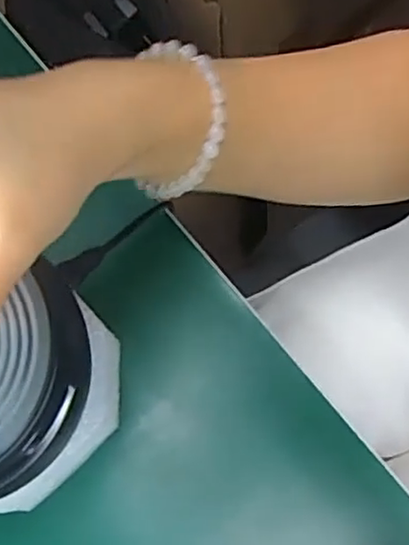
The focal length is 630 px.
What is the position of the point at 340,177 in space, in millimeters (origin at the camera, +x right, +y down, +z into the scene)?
(66, -43, 321)

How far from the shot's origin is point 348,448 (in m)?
0.313

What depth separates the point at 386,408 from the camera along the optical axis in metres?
0.483

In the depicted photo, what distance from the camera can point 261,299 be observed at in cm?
52.9

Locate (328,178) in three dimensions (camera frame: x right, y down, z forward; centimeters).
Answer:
(5.9, -4.3, 31.8)

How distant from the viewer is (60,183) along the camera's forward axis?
201 millimetres

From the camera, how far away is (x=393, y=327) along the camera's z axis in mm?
474

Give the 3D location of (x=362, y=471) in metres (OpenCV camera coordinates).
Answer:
(0.080, 0.101, 0.309)

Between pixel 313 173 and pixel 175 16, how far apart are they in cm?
35.9

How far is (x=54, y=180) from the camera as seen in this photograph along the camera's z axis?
0.198 meters

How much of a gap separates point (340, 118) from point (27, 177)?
153 mm

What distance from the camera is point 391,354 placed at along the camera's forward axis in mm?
475

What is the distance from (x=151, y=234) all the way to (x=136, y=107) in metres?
0.103

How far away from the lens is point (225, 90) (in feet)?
0.816

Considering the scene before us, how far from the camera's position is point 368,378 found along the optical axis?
0.480 metres

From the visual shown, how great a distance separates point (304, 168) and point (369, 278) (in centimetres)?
20.4
